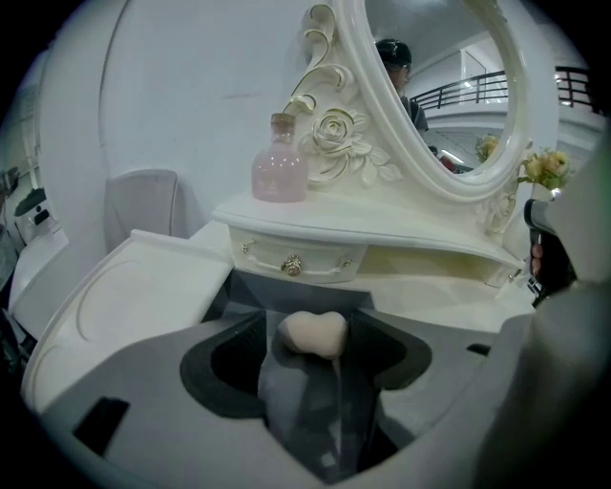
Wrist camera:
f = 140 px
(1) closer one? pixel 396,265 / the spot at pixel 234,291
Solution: the spot at pixel 234,291
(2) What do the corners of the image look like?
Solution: The corners are black, because the wide-angle view is rounded at its edges.
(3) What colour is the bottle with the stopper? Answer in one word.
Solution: Pink
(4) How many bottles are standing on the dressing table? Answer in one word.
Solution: One
